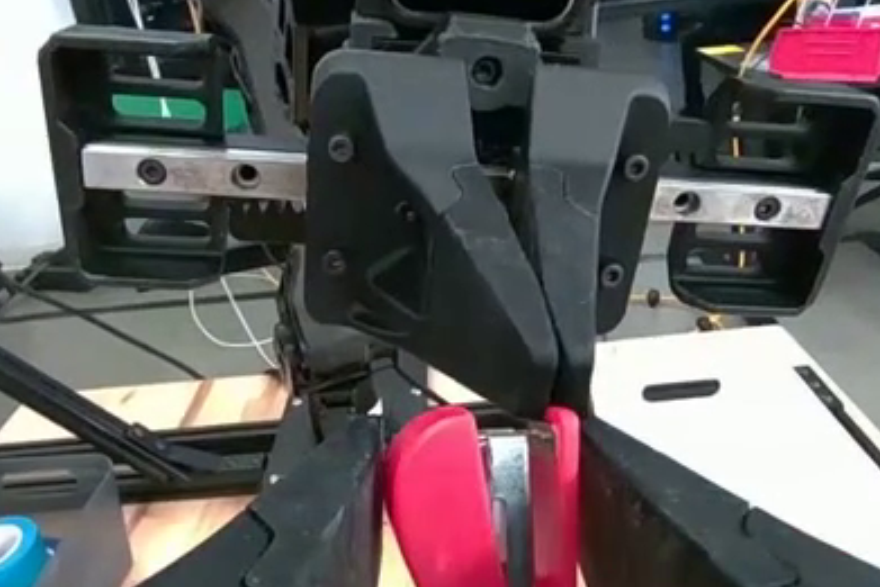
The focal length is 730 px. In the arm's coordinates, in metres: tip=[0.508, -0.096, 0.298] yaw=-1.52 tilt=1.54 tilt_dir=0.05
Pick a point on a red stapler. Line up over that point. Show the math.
Red stapler: at (480, 545)
Spot straight below the gripper: (484, 439)
Gap right in the image ≈ -0.003 m
Gap up in the image ≈ -0.018 m
Image right, in the arm's axes = (cos(yaw), sin(yaw)) = (cos(-1.52), sin(-1.52)) = (0.051, -0.999)
Image up, in the arm's axes = (-sin(yaw), cos(yaw)) = (0.999, 0.051)
Move = gap right × image right + gap up × image up = -0.003 × (0.051, -0.999) + (-0.018) × (0.999, 0.051) = (-0.018, 0.002) m
Target = tip + move = (0.508, -0.096) + (-0.018, 0.002) = (0.490, -0.094) m
Distance to move = √((-0.018)² + 0.002²) = 0.018 m
Lined up to begin with (within 0.02 m)? 0.018 < 0.02, so yes
